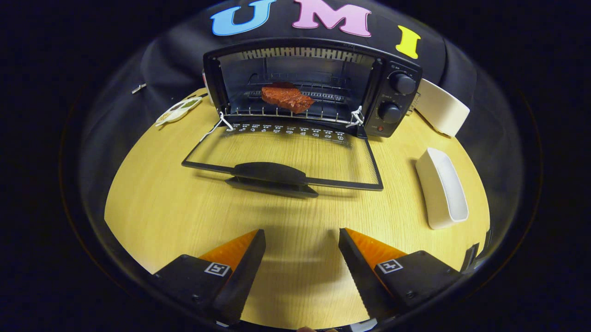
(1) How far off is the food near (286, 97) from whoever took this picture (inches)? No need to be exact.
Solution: 8
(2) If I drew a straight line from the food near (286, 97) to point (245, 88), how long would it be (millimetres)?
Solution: 126
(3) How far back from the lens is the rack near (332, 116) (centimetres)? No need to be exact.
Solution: 24
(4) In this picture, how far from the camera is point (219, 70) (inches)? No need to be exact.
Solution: 6
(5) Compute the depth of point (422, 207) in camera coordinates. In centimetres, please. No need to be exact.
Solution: 16
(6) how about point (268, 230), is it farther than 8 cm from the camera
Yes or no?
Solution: Yes
